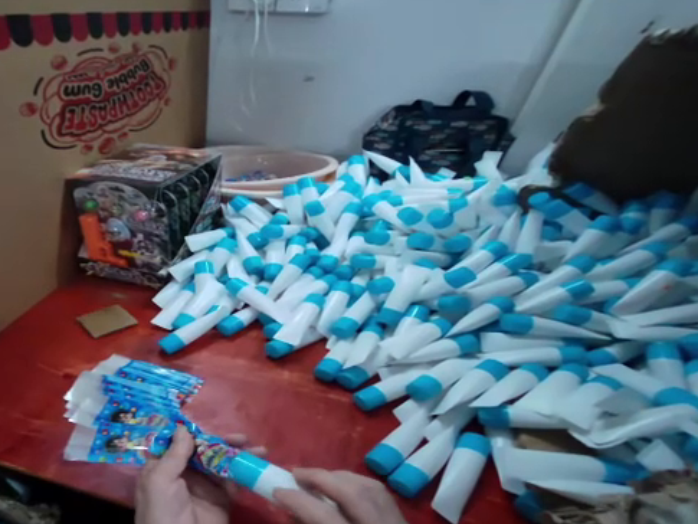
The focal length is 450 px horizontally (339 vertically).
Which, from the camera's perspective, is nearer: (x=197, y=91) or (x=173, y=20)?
(x=173, y=20)

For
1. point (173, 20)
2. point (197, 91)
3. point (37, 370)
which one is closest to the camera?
point (37, 370)

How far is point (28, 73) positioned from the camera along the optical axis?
0.433 m

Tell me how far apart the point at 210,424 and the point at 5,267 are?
0.346 metres

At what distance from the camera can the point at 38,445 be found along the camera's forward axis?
1.184 ft

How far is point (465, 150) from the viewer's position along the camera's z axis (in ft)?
2.850

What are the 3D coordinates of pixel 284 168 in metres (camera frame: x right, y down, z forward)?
(-0.138, -0.260, 0.986)

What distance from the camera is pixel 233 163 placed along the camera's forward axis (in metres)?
0.935

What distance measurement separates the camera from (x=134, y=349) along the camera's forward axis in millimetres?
510

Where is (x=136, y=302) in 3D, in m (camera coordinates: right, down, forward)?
(-0.298, 0.074, 0.595)

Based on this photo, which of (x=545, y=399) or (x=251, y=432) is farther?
(x=545, y=399)

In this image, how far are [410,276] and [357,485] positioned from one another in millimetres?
391

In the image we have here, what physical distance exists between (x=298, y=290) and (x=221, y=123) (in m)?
0.597

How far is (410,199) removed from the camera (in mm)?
744

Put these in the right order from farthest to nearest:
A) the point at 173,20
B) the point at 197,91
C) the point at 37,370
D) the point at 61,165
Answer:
the point at 197,91
the point at 173,20
the point at 61,165
the point at 37,370

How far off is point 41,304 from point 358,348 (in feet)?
1.418

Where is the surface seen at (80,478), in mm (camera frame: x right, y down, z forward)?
(-238, 263, 347)

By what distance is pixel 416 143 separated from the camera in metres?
0.877

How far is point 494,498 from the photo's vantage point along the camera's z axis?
1.437ft

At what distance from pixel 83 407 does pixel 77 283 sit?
292 mm

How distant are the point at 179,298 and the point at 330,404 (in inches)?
10.60

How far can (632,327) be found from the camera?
23.59 inches
